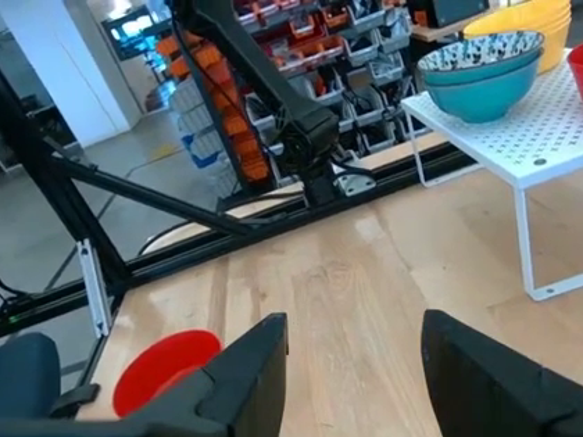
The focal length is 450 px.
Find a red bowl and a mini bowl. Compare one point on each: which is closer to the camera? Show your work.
Red bowl: at (181, 354), depth ≈ 50.0 cm
Mini bowl: at (479, 101), depth ≈ 43.6 cm
Compare the depths: 43.6 < 50.0
Closer: mini bowl
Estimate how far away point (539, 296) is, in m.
0.425
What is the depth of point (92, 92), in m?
4.738
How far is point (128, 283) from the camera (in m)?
0.736
